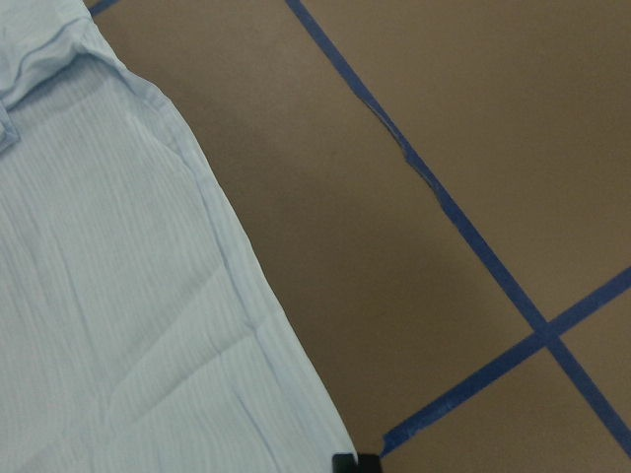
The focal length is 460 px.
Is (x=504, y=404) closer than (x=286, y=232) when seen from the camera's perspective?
Yes

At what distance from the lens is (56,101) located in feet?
1.17

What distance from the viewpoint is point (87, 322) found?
0.31 meters

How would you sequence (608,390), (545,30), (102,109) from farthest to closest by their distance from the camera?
(102,109) → (545,30) → (608,390)

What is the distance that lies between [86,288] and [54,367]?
55mm

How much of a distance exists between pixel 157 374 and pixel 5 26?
316 millimetres

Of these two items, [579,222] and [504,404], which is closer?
[504,404]

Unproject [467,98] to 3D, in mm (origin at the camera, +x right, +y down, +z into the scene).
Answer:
(106, -97, 321)

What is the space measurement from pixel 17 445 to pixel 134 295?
0.12m

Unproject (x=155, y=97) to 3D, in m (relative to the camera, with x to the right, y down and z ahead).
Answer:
(-0.122, -0.105, 0.346)

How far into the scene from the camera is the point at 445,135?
31.7 centimetres

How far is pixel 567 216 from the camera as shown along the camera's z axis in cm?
29.4

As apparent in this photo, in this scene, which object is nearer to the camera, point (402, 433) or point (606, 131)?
point (402, 433)

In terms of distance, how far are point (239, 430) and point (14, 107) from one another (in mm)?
304

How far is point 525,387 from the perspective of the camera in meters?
0.27

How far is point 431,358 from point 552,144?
0.17 m

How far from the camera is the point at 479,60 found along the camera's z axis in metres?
0.33

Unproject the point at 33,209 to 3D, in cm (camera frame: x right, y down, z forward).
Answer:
(-20.9, -1.9, 33.5)

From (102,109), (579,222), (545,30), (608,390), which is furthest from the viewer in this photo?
(102,109)

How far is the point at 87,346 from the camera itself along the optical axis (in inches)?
11.92

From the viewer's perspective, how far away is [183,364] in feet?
0.94

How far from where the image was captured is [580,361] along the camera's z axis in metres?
0.27

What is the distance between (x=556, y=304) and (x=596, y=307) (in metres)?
0.02
